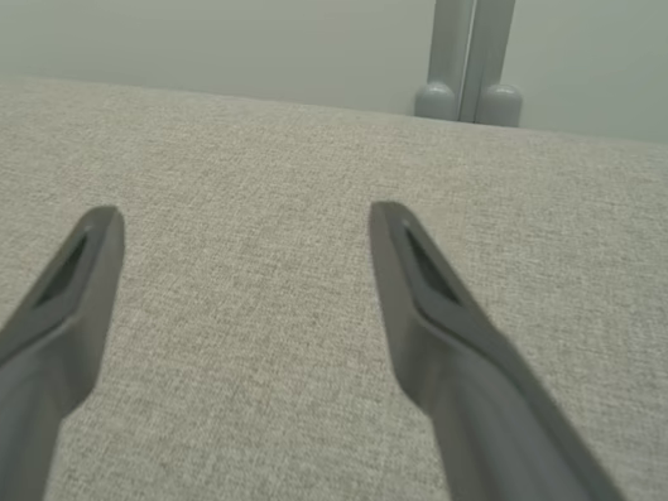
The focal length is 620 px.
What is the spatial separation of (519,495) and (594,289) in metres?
0.17

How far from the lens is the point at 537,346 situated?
0.675 feet

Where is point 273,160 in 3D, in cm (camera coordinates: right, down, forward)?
(-2.7, -4.1, 28.4)

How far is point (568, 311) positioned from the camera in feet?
0.71

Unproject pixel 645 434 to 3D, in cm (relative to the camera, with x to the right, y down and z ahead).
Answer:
(8.0, 4.7, 18.4)

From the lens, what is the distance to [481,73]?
1.994 ft

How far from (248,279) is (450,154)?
0.12 metres

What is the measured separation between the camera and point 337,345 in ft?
0.66

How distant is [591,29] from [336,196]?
0.41m

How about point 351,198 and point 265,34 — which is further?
point 265,34

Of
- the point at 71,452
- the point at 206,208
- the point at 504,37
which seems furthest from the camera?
the point at 504,37

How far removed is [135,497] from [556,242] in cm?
17.0

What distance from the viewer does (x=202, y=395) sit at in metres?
0.18

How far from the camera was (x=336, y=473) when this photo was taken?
0.17 m

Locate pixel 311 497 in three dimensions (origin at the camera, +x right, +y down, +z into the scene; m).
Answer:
(-0.006, 0.061, 0.163)

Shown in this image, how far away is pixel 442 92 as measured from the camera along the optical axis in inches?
24.35

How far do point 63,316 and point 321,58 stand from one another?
0.57 metres

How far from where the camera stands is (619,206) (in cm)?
26.8

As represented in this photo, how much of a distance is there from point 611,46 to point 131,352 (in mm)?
533

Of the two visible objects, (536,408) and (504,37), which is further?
(504,37)

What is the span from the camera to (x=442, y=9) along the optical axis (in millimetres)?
569

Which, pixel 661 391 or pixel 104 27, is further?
pixel 104 27

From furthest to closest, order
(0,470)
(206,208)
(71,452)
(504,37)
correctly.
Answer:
(504,37), (206,208), (71,452), (0,470)
